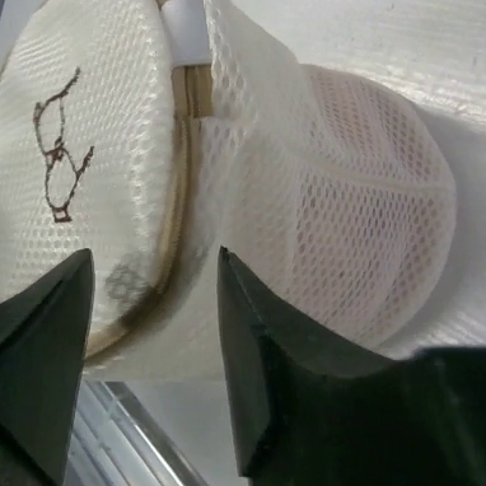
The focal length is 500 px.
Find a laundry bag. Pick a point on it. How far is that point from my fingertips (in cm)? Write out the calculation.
Where the fingertips would meet: at (153, 261), depth ~ 14.9 cm
Laundry bag: at (157, 135), depth ~ 14.3 cm
Ahead = object depth - fingertip depth = 14.3 - 14.9 = -0.6 cm
Right of the fingertips ~ 0.1 cm
Down from the fingertips ~ -3.7 cm
Straight-line distance = sqrt(ahead**2 + right**2 + down**2) = sqrt((-0.6)**2 + 0.1**2 + (-3.7)**2) = 3.7 cm
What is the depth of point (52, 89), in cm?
19.2
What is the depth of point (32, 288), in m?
0.111
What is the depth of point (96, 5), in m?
0.170
